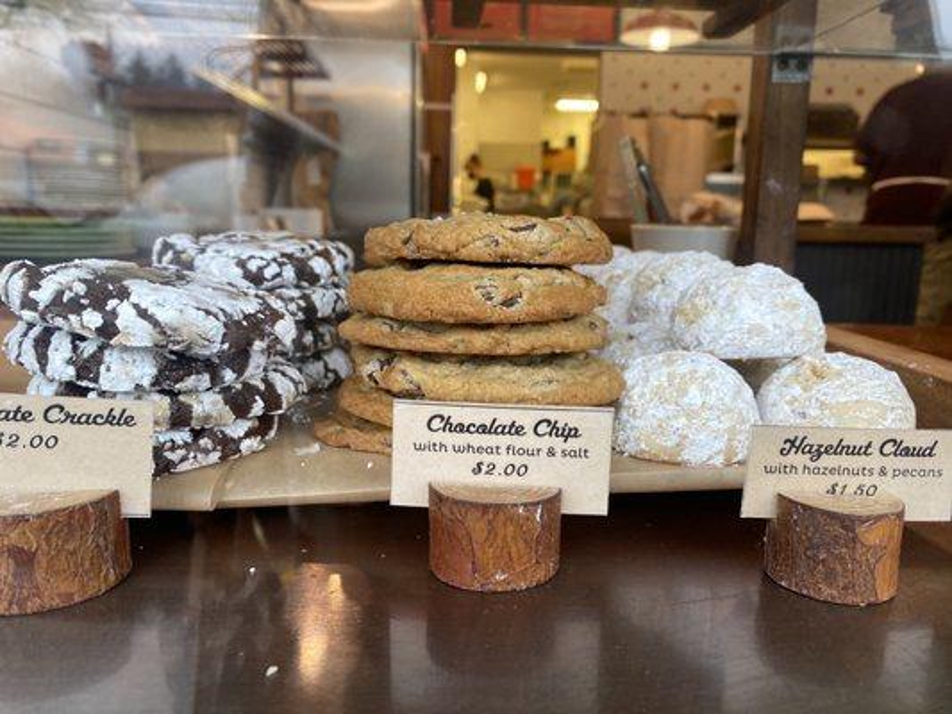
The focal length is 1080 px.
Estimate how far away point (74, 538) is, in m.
0.374
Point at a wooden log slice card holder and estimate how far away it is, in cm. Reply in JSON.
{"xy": [836, 547], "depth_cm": 39.0}
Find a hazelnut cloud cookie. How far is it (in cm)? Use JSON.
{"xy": [836, 395], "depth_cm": 46.2}
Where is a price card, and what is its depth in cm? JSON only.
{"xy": [502, 450], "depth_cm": 40.0}
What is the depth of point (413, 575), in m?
0.408
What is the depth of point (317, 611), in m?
0.382
